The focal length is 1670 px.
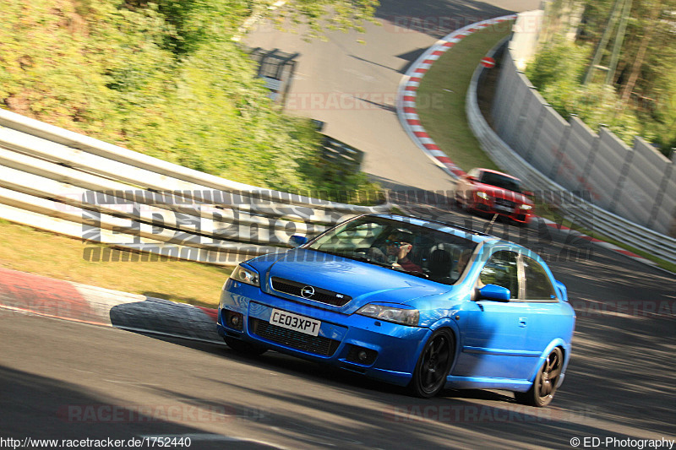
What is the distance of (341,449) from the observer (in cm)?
963

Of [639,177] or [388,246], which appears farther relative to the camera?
[639,177]

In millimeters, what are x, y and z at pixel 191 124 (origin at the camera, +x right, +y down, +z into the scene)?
(-2102, -1441, 23953)

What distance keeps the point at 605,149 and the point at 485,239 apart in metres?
38.1

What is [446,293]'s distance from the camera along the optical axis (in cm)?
1420

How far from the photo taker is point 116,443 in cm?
845

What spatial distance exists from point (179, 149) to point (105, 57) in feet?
5.49

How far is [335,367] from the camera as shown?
1348cm

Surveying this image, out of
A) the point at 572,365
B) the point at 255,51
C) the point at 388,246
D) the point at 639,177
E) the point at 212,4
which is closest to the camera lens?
the point at 388,246

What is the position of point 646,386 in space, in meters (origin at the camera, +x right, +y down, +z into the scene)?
(3.92, 2.05, 21.25)

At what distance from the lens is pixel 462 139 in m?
62.2

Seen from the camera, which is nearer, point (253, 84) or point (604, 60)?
point (253, 84)

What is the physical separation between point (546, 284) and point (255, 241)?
18.6 ft

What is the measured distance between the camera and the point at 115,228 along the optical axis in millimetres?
19062

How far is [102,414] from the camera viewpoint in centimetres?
925

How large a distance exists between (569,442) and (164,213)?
26.0 ft

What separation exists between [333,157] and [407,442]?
19.7 metres

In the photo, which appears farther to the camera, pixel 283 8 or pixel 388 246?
pixel 283 8

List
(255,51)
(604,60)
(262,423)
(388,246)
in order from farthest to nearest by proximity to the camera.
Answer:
(604,60)
(255,51)
(388,246)
(262,423)

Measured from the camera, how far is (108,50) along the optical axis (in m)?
23.6

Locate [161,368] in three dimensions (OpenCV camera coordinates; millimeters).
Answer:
(-1274, 1039, 12086)

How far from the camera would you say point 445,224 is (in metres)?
16.9

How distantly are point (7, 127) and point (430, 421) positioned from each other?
24.2 ft
